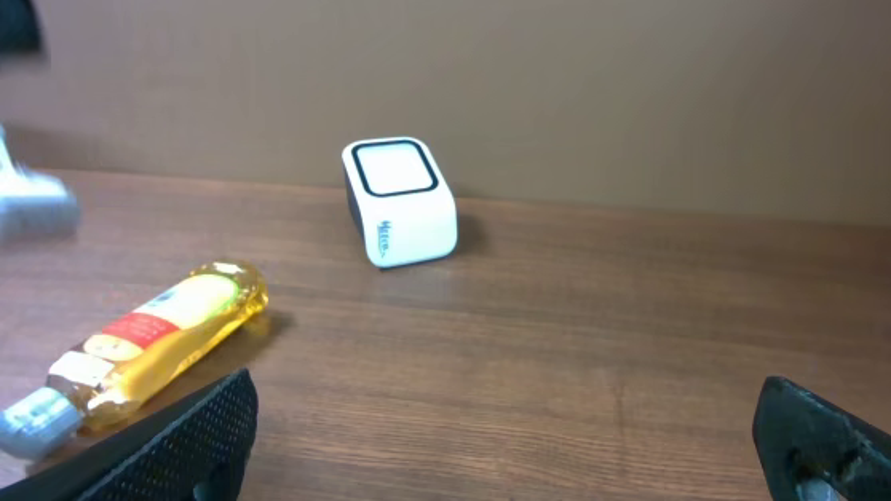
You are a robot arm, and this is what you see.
**Question:** Can you tell how far the bottle located at (x=125, y=362) is from the camera? In centimeters, please. Number only.
**Answer:** 30.4

**Question:** From the jaws, how far left or right is the bottle located at (x=125, y=362)? In centimeters, please. Number only. Positive means right.
**Answer:** -22.7

